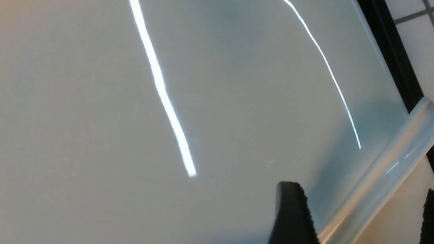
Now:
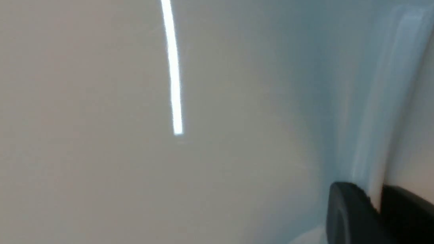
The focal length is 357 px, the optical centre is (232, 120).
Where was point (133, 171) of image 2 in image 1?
[125, 212]
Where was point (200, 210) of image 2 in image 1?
[182, 231]
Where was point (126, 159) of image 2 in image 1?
[118, 204]
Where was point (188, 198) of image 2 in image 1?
[170, 224]
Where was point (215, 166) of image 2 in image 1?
[185, 195]
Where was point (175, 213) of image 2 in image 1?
[164, 237]
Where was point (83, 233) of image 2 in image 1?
out of view
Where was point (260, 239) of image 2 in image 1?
out of view
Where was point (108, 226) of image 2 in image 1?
out of view
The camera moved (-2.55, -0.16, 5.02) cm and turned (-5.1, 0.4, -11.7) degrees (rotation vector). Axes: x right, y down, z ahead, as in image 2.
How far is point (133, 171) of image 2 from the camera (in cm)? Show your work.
Match in image 1: (125, 212)
Lens distortion: small
With the camera's turn undone = (125, 212) rotated by (5.1, -0.4, 11.7) degrees = (111, 156)
Disparity in x = 111 − 133 = -22 px
Pixels from centre = 111 − 232 = -121 px
Depth = (focal length × move right − pixels from centre × move ahead) ÷ disparity = (357 × (-2.55) − (-121) × 5.02) ÷ (-22) = (-910.35 − (-607.42)) ÷ (-22) = -302.93 ÷ (-22) = 13.8 cm
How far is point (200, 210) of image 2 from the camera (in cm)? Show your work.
Match in image 1: (182, 231)
Lens distortion: small
With the camera's turn undone = (182, 231) rotated by (5.1, -0.4, 11.7) degrees = (163, 185)
Disparity in x = 163 − 200 = -37 px
Pixels from centre = 163 − 232 = -69 px
Depth = (focal length × move right − pixels from centre × move ahead) ÷ disparity = (357 × (-2.55) − (-69) × 5.02) ÷ (-37) = (-910.35 − (-346.38)) ÷ (-37) = -563.97 ÷ (-37) = 15.2 cm
